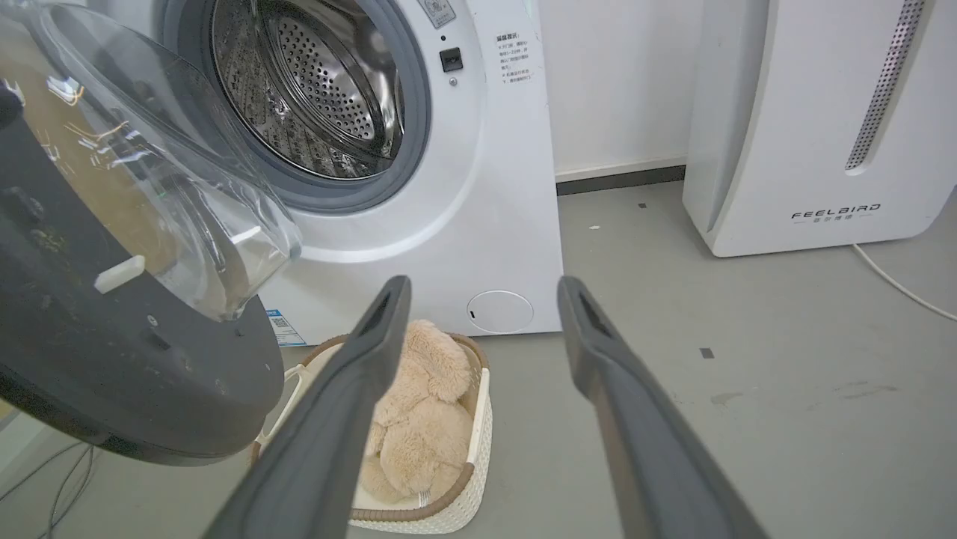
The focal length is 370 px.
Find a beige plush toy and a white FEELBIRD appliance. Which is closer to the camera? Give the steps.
Beige plush toy: pixel (420, 431), depth: about 47.3 cm
White FEELBIRD appliance: pixel (822, 152), depth: about 54.8 cm
Compare the depths: 47.3 < 54.8
Answer: beige plush toy
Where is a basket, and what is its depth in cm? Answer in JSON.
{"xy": [423, 515], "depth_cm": 36.8}
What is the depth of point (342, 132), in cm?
83.1
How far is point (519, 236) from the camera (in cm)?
52.2
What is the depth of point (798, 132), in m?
0.533
